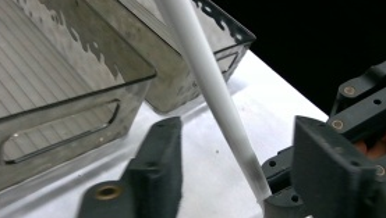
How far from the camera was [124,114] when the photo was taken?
0.25 m

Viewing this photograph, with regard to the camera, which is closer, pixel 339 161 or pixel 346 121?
pixel 339 161

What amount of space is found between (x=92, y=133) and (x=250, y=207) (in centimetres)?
16.2

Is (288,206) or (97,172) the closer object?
(288,206)

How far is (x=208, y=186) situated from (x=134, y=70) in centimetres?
12.8

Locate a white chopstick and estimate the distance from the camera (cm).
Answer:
(196,57), 7.1 cm

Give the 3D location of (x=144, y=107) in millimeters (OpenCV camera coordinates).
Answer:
(-51, -1, 326)

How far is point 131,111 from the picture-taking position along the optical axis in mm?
258

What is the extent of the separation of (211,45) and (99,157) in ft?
0.80

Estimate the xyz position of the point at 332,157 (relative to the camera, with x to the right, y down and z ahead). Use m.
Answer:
(0.034, 0.012, 0.071)

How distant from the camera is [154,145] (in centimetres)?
8.4

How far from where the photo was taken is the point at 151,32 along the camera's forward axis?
291mm

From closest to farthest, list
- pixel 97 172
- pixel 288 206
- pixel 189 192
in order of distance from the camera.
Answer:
pixel 288 206, pixel 97 172, pixel 189 192

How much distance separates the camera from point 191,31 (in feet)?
0.22

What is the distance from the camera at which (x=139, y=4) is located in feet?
1.58

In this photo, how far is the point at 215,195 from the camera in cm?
28.2

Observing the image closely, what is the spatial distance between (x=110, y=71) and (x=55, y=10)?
0.09 metres

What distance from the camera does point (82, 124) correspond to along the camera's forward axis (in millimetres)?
274
